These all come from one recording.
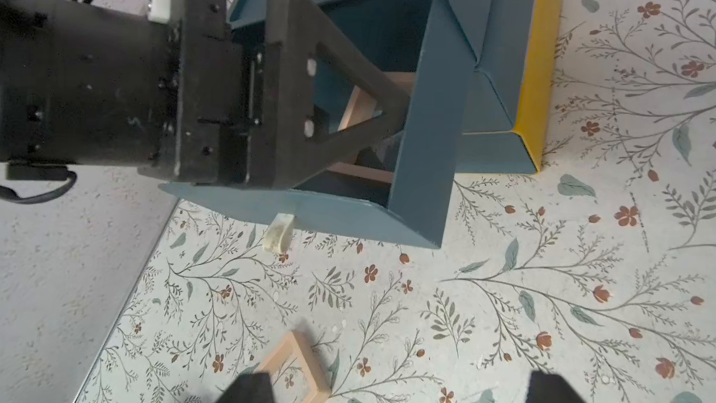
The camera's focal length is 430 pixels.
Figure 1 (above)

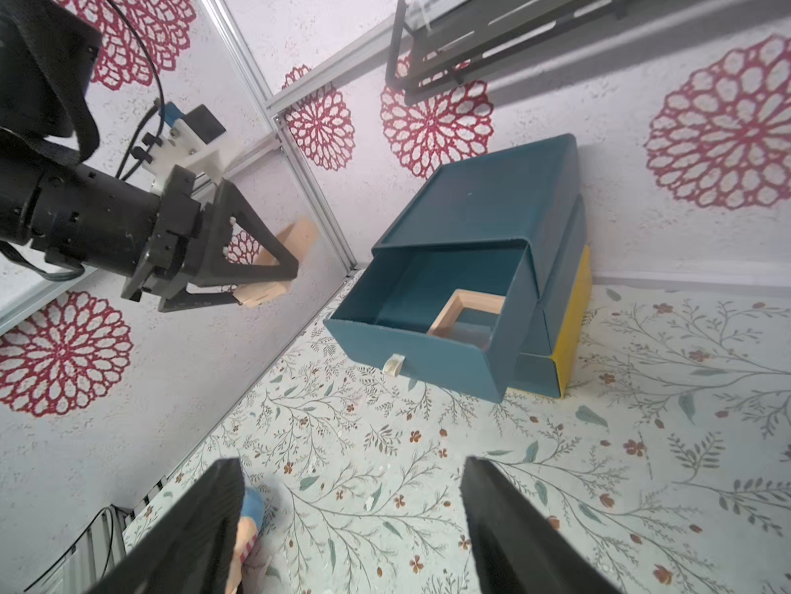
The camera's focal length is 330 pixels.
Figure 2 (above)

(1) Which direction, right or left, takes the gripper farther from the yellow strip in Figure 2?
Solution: Left
